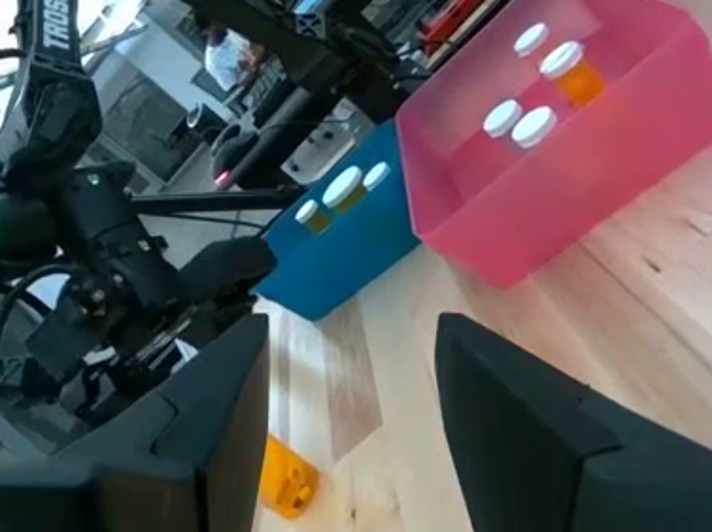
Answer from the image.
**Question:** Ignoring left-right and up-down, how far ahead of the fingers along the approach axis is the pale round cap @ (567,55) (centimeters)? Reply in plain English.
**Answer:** About 31.5 centimeters, forward only.

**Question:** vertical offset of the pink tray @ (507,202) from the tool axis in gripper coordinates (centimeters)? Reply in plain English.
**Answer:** You'd move 6.0 centimeters down.

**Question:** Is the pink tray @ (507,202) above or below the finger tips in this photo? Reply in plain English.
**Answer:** In the photo, the pink tray @ (507,202) is above the finger tips.

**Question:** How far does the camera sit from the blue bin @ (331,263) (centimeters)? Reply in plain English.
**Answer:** About 55.0 centimeters from the camera.

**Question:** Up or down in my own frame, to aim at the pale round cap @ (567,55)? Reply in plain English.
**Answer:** Looks like up.

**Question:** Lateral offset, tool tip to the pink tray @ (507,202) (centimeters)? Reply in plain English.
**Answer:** 12.2 centimeters right, more or less.

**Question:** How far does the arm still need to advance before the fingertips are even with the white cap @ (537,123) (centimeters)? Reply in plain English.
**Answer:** About 27.5 centimeters along the axis.

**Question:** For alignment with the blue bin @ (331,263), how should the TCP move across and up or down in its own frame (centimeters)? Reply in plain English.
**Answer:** You'd move 3.0 centimeters right and 17.0 centimeters down.

